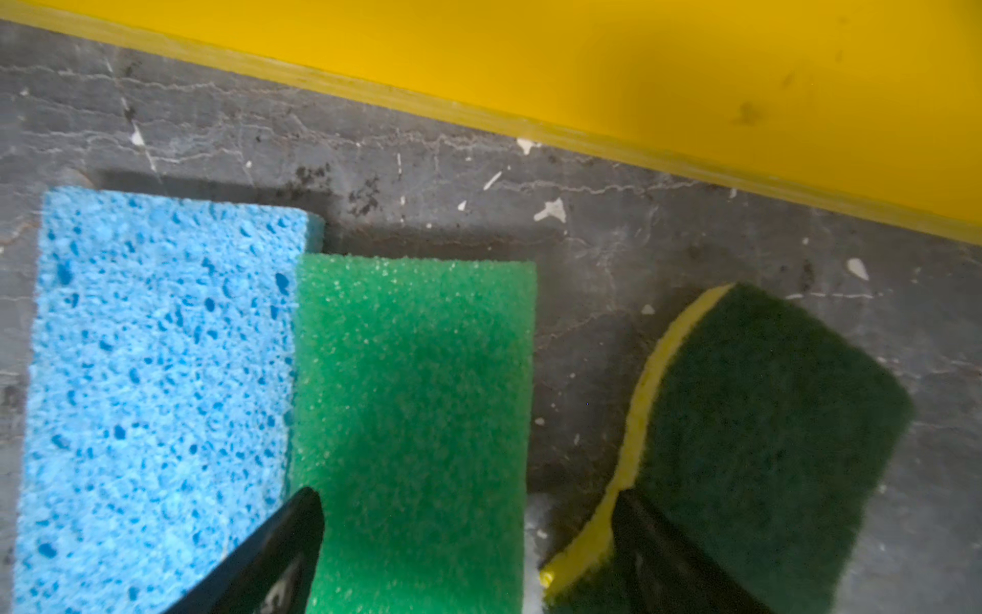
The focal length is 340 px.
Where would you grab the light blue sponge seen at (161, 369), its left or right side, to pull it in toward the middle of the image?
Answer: Right.
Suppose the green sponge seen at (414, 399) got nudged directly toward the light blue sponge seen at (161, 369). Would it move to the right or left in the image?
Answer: Left.
